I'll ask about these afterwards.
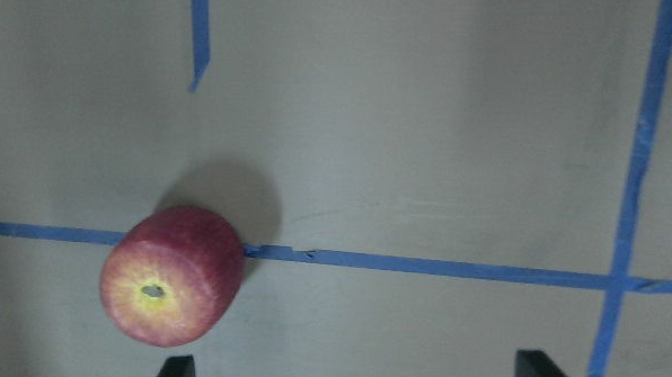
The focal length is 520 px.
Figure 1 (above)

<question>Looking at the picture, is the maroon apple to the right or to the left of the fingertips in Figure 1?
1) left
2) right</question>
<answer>1</answer>
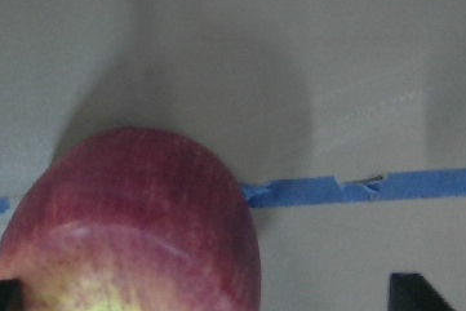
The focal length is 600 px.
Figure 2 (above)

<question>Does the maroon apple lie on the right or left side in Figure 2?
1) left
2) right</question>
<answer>1</answer>
